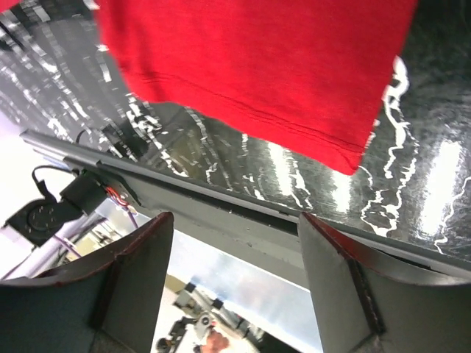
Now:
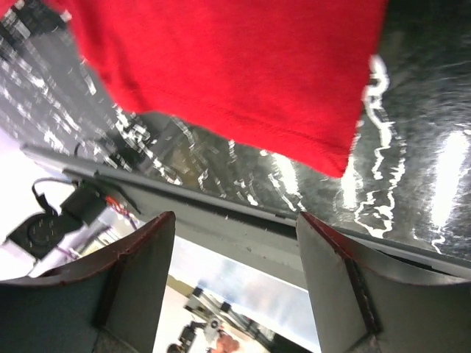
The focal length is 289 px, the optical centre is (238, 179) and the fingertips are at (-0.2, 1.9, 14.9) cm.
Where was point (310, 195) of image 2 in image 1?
[319, 192]
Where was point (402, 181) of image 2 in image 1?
[412, 181]
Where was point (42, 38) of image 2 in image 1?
[61, 23]
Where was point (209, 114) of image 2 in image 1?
[227, 107]
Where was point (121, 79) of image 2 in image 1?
[140, 67]
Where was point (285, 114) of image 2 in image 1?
[303, 110]
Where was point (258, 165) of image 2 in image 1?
[269, 160]
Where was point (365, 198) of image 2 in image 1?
[373, 197]
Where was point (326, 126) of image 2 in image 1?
[343, 124]
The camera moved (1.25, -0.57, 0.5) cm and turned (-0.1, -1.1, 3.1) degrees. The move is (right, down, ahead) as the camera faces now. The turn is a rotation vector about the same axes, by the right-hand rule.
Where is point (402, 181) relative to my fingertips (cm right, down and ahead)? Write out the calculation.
In image 1: (412, 181)
Lens distortion: small
With the camera's turn undone = (412, 181) rotated by (0.1, 1.1, -3.1) degrees = (419, 171)
Disparity in x = 419 - 402 = 17 px
Pixels from centre = 419 - 238 = 181 px
Depth = (focal length * move right - pixels from centre * move ahead) / disparity = (289 * 1.25 - 181 * 0.5) / 17 = (361.25 - 90.5) / 17 = 270.75 / 17 = 15.9 cm
Right of the camera = (x - centre x) * depth / focal length = (402 - 238) * 15.9 / 289 = 9.0 cm
Down from the camera = (y - centre y) * depth / focal length = (181 - 179) * 15.9 / 289 = 0.1 cm
From the fingertips = (right, down, depth) - fingertips = (9.0, 0.1, 15.9) - (-0.2, 1.9, 14.9) = (9.2, -1.8, 1.0) cm
Between the fingers? no
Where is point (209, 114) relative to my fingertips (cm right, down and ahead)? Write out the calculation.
In image 1: (227, 107)
Lens distortion: small
With the camera's turn undone = (227, 107) rotated by (0.1, 1.1, -3.1) degrees = (229, 107)
Disparity in x = 229 - 209 = 20 px
Pixels from centre = 229 - 238 = -9 px
Depth = (focal length * move right - pixels from centre * move ahead) / disparity = (289 * 1.25 - (-9) * 0.5) / 20 = (361.25 - (-4.5)) / 20 = 365.75 / 20 = 18.3 cm
Right of the camera = (x - centre x) * depth / focal length = (209 - 238) * 18.3 / 289 = -1.8 cm
Down from the camera = (y - centre y) * depth / focal length = (114 - 179) * 18.3 / 289 = -4.1 cm
From the fingertips = (right, down, depth) - fingertips = (-1.8, -4.1, 18.3) - (-0.2, 1.9, 14.9) = (-1.6, -6.0, 3.4) cm
Between the fingers? no
